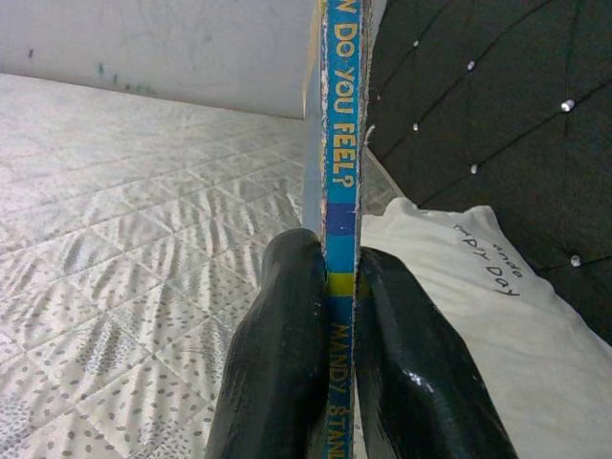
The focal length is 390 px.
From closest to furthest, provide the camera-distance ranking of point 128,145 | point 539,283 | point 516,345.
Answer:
point 516,345, point 539,283, point 128,145

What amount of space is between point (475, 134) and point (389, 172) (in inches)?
13.64

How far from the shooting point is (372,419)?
0.234 ft

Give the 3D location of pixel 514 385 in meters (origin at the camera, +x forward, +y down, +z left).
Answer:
(0.383, 0.156, -0.205)

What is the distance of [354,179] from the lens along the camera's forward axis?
0.082 m

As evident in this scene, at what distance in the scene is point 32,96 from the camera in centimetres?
105.2

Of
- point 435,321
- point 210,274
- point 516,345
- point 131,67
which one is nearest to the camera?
point 435,321

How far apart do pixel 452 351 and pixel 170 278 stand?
0.600 m

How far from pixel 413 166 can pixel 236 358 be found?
100.9cm

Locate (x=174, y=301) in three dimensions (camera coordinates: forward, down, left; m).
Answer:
(0.576, 0.108, 0.200)

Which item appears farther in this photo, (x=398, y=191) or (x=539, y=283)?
(x=398, y=191)

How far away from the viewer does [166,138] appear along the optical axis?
1.019 meters

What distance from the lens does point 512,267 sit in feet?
1.772

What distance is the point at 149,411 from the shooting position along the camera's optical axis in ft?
1.429

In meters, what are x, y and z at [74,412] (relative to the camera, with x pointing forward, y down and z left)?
(0.417, 0.198, 0.253)

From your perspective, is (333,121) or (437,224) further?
(437,224)

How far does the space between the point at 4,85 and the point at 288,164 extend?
81.5cm

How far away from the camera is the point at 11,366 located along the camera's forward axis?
0.442m

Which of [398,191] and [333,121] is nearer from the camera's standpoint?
[333,121]

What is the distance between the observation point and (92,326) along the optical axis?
1.669 feet

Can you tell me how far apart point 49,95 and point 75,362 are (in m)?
0.936

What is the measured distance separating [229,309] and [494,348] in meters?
0.365

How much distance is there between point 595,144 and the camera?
1.847 ft
